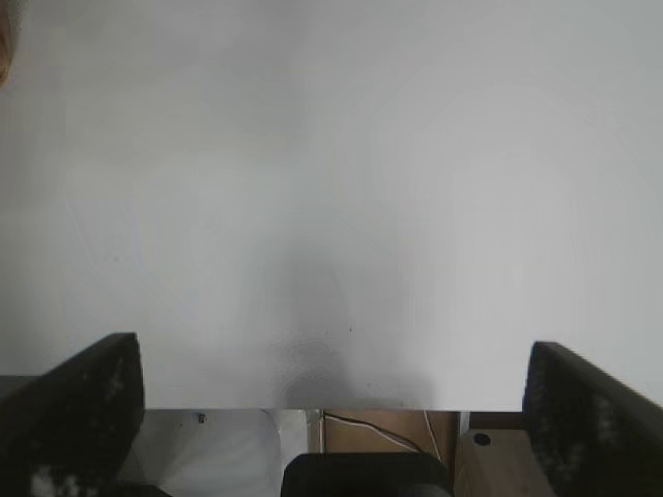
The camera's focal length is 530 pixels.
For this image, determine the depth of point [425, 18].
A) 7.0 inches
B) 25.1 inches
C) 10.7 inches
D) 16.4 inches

C)

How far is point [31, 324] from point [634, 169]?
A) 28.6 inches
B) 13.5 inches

B)

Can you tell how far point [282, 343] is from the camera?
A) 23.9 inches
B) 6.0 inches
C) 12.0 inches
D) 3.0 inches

C)

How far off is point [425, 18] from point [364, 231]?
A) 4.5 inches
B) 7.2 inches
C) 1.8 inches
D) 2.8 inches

A)

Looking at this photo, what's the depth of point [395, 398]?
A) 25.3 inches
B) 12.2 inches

B)

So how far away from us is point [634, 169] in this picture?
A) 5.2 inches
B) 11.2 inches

B)

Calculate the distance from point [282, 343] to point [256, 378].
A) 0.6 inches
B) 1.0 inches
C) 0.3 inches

B)

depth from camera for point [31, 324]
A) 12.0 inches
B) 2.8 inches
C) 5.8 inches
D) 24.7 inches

A)

